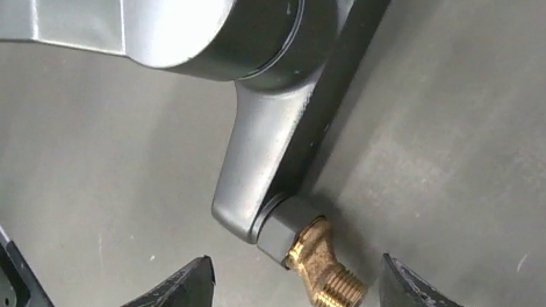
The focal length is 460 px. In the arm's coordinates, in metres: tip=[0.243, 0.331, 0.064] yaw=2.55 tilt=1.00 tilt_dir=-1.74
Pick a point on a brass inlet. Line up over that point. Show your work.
Brass inlet: at (337, 291)
Going straight down, the gripper lands at: (361, 256)
Error right in the image ~ -0.001 m
Error up in the image ~ -0.013 m
Image right, in the arm's axes = (cos(yaw), sin(yaw)) = (cos(2.55), sin(2.55)) = (-0.830, 0.558)
Image up, in the arm's axes = (-sin(yaw), cos(yaw)) = (-0.558, -0.830)
Move = error right * image right + error up * image up = -0.001 * (-0.830, 0.558) + (-0.013) * (-0.558, -0.830) = (0.008, 0.010) m
New position = tip + move = (0.243, 0.331) + (0.008, 0.010) = (0.251, 0.341) m
Distance to move = sqrt(0.008**2 + 0.010**2) = 0.013 m
Lined up before the move (within 0.02 m)? 0.013 < 0.02, so yes
